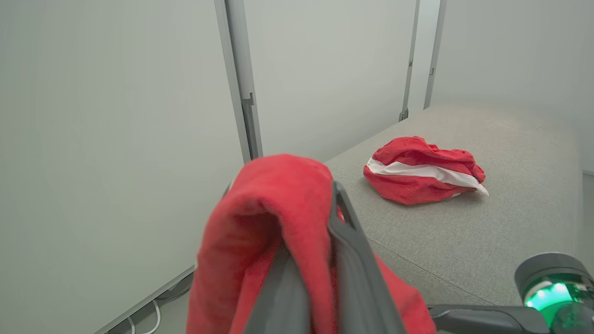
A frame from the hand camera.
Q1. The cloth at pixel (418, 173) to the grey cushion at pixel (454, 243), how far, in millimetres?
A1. 127 mm

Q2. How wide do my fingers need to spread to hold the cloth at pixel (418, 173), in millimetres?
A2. 117 mm

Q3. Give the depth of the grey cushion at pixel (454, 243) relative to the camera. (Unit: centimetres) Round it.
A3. 40 cm

